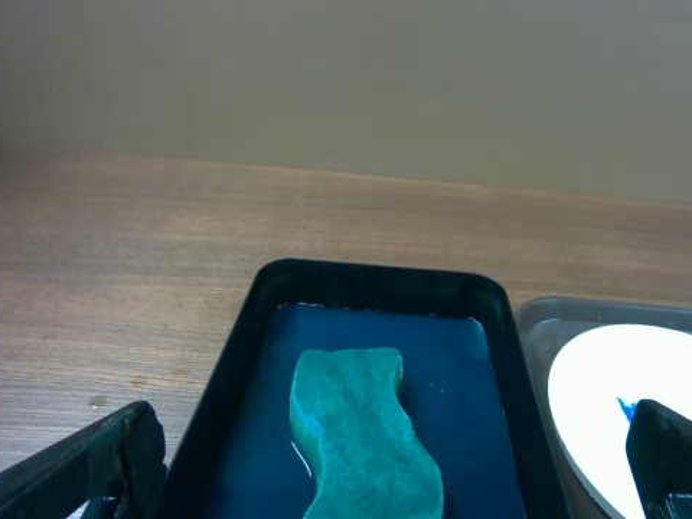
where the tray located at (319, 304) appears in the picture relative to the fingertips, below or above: Above.
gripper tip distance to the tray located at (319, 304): 28cm.
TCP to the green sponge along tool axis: 10cm.
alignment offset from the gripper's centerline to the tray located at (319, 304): Left: 6cm, then down: 12cm.
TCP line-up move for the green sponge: Left: 1cm, then down: 12cm.
